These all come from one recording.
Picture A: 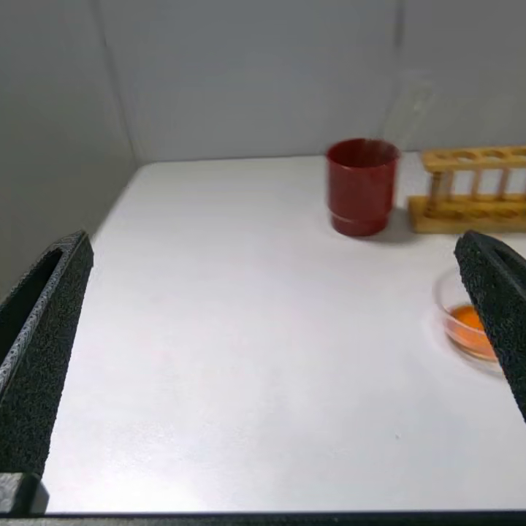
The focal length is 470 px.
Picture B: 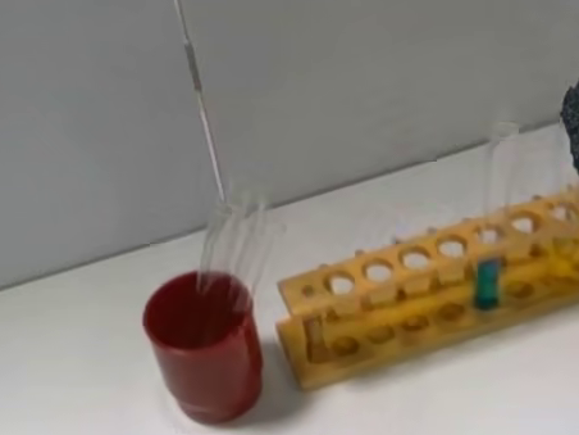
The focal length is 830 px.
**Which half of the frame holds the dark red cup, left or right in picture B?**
left

